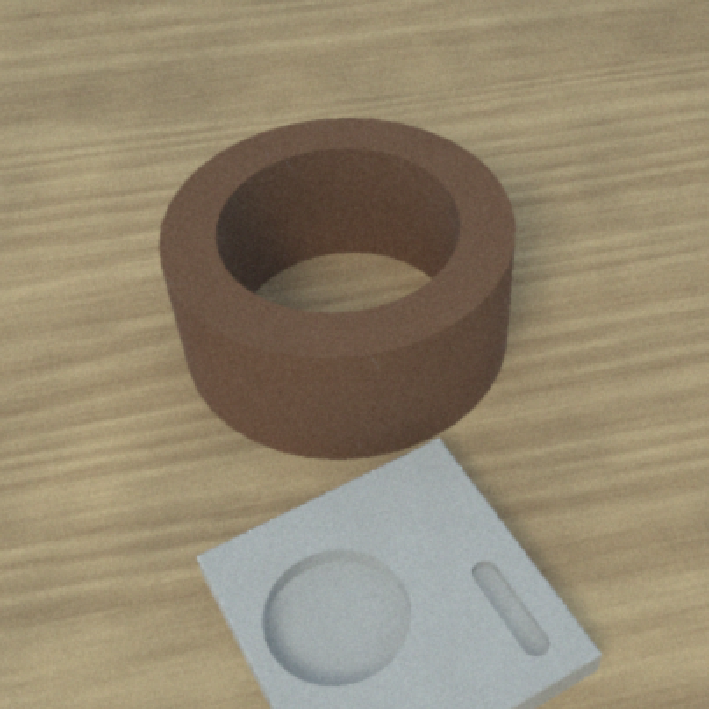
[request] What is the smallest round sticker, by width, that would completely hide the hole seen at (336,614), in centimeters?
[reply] 3.9
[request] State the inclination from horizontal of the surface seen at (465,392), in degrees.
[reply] 90
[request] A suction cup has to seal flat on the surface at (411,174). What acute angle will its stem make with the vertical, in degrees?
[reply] 89
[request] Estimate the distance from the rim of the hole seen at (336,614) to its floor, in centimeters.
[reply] 0.7
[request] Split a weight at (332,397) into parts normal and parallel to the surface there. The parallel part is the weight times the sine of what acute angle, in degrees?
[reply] 90
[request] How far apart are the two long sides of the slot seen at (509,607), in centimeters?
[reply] 0.8
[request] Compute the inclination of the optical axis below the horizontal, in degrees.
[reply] 49
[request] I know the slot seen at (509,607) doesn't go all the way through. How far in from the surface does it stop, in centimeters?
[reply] 0.3
